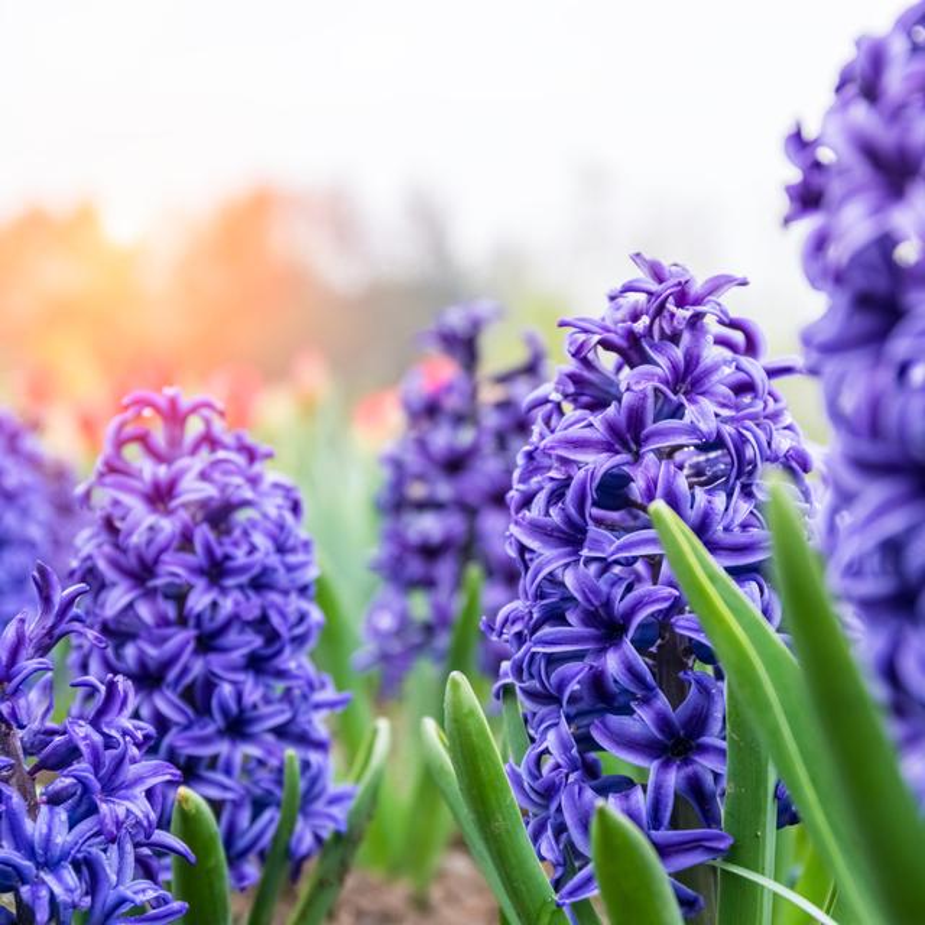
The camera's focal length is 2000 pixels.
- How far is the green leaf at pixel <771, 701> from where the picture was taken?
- Depth: 15.1 inches.
